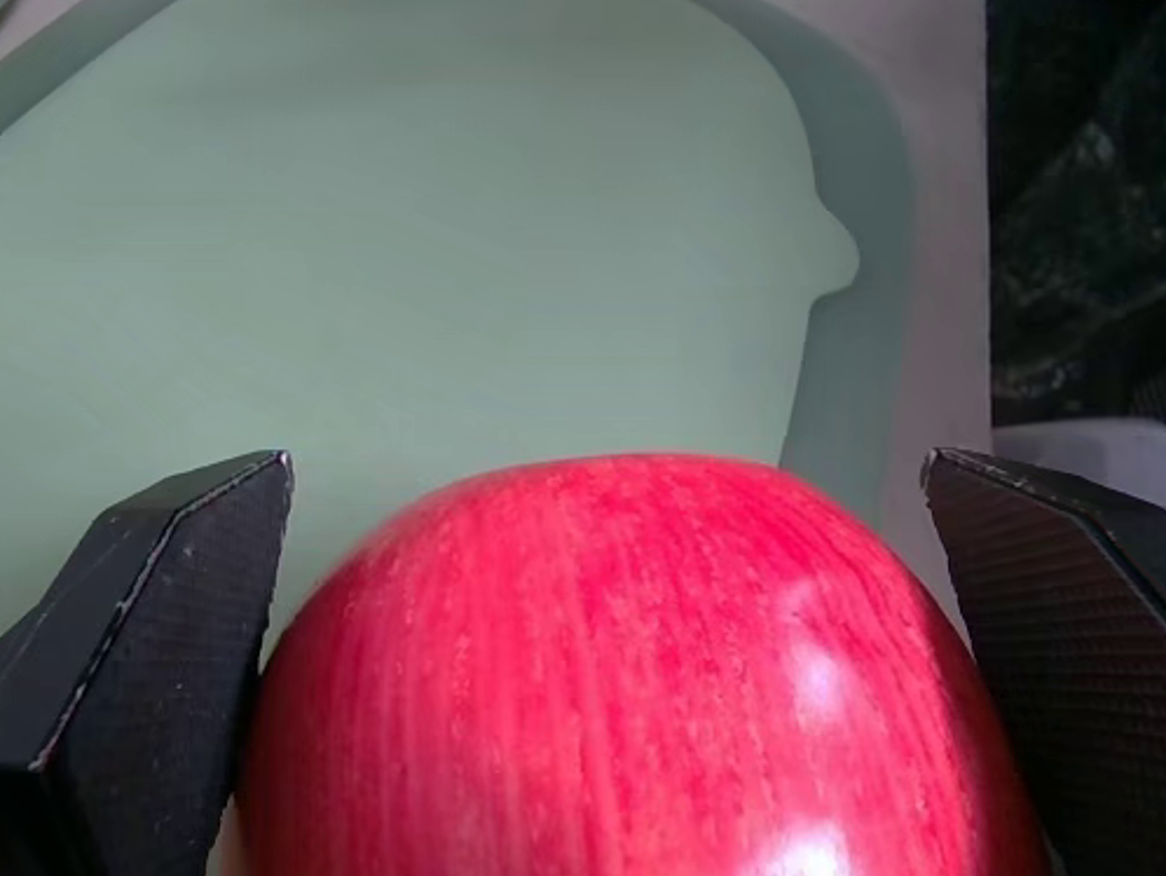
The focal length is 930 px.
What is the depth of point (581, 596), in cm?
7.1
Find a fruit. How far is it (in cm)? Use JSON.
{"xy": [612, 708], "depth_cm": 6.5}
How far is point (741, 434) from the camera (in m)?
0.183
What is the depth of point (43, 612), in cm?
6.5
